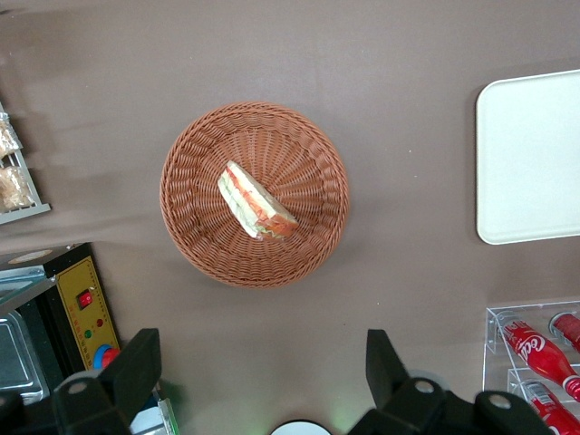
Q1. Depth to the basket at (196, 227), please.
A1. about 59.1cm

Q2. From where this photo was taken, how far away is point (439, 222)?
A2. about 59.8cm

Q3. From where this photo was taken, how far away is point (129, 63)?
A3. about 54.9cm

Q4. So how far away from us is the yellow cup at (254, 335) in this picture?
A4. not in frame

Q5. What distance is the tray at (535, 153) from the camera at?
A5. about 56.3cm

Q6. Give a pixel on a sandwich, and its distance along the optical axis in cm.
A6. (256, 201), 49.0cm

